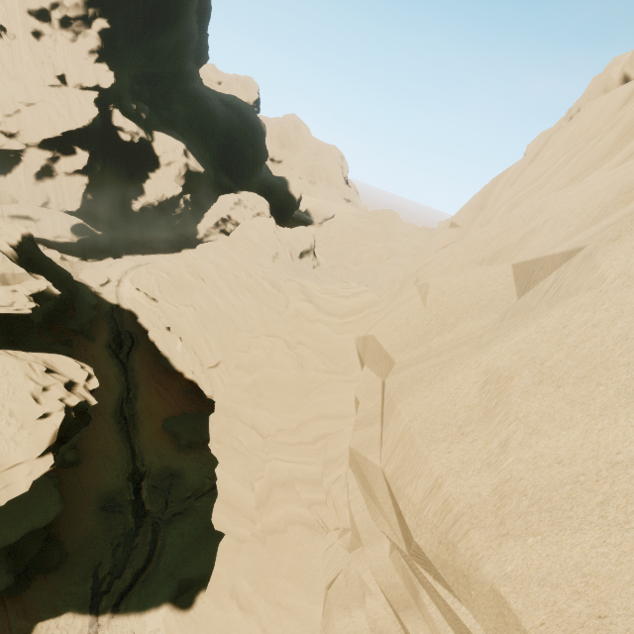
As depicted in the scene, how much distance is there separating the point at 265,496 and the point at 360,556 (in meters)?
7.50

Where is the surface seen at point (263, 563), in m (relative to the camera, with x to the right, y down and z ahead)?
(-1.60, 7.29, 9.38)

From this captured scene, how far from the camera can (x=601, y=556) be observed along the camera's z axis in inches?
44.4

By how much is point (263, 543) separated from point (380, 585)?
779 cm

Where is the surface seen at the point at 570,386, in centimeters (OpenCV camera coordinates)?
(119, 33, 149)

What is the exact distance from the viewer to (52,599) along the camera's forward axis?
21047mm

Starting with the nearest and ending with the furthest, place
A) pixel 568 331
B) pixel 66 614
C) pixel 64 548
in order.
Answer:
pixel 568 331 < pixel 66 614 < pixel 64 548

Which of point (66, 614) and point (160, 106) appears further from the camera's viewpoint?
point (160, 106)

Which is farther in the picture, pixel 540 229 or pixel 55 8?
pixel 55 8

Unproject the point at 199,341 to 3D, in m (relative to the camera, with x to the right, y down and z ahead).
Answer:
(-13.00, 2.69, 35.09)

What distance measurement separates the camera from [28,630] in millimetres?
19422

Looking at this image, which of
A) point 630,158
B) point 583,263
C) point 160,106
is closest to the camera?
point 583,263

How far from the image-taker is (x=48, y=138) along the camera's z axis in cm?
4181

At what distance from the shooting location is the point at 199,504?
95.3ft

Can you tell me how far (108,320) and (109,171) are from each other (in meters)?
24.7

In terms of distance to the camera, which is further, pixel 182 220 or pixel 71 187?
pixel 182 220

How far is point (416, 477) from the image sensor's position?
2113 millimetres

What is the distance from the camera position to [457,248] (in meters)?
4.73

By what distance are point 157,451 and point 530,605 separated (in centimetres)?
3728

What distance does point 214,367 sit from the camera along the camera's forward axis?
35125 millimetres

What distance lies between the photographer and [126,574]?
2356cm

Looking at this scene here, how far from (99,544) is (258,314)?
80.4 feet

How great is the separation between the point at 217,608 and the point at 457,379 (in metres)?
11.2
